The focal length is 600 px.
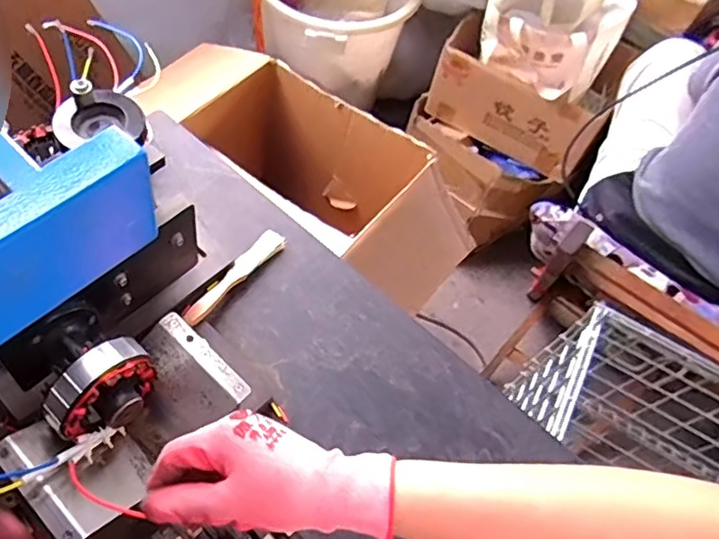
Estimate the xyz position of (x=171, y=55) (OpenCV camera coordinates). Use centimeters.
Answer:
(-46.6, -52.4, 145.4)

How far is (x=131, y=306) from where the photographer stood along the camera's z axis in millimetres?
494

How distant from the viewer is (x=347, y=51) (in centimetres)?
141.6

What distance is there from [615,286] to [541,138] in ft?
1.883

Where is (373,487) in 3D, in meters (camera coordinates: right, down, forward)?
(0.006, 0.123, 0.337)

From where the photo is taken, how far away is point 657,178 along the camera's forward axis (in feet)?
3.459

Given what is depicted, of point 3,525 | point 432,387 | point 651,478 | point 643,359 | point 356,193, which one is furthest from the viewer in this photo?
point 356,193

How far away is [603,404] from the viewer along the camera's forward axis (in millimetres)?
1052

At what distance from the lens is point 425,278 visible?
1129mm

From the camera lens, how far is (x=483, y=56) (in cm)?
138.8

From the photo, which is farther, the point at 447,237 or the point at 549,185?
the point at 549,185

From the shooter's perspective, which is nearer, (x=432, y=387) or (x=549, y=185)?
(x=432, y=387)

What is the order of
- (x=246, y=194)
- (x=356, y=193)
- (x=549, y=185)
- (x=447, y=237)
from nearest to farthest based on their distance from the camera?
(x=246, y=194), (x=447, y=237), (x=356, y=193), (x=549, y=185)

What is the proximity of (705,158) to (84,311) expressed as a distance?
882 millimetres

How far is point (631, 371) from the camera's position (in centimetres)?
95.6

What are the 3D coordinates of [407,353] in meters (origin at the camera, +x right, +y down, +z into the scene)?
(0.042, 0.083, 0.597)

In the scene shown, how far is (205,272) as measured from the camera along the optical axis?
58.7 centimetres

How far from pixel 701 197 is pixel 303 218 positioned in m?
0.603

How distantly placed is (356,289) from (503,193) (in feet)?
3.016

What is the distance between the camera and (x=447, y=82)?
4.743 ft

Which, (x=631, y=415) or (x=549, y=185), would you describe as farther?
(x=549, y=185)

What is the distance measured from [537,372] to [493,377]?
1.399 feet

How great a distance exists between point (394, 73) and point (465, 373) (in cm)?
137.5
